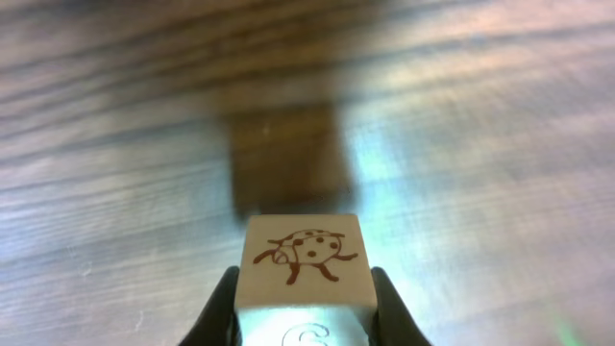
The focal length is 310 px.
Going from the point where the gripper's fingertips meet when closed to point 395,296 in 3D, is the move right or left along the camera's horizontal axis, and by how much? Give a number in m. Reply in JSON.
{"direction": "right", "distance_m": 0.021}

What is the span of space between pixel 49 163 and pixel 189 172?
0.126 ft

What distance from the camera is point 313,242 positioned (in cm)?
8.3

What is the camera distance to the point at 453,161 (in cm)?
9.9

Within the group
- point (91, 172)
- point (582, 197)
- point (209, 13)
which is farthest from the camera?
point (582, 197)

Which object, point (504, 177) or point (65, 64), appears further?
point (504, 177)

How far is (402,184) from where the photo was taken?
4.04 inches

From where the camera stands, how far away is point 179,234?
0.109 metres

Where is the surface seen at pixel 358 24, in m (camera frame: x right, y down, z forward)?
(0.013, -0.034, 0.072)

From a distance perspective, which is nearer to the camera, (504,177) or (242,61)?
(242,61)

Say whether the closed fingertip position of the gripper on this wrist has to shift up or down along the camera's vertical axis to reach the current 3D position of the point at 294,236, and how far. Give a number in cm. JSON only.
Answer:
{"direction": "up", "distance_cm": 1.7}

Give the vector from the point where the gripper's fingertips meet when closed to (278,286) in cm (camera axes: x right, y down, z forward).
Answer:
(-0.6, -0.8, -2.4)

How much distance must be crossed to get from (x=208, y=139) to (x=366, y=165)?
48mm

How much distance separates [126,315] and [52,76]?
108 mm

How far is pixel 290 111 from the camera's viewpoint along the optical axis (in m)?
0.084

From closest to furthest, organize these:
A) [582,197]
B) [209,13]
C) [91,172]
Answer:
[209,13]
[91,172]
[582,197]

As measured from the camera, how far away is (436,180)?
0.103m

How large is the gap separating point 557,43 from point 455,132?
0.103 feet

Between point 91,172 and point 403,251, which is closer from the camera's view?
point 91,172

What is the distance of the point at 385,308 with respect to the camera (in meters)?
0.068

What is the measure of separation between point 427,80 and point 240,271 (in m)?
0.068

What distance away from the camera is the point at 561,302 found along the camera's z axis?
0.160 meters

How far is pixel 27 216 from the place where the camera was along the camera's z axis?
9.9cm

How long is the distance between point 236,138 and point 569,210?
0.411ft

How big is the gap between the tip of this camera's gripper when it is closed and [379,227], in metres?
0.037

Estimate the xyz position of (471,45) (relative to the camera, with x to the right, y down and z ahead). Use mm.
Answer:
(41, -31, 77)

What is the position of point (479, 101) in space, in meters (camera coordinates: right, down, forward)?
(0.049, -0.020, 0.086)
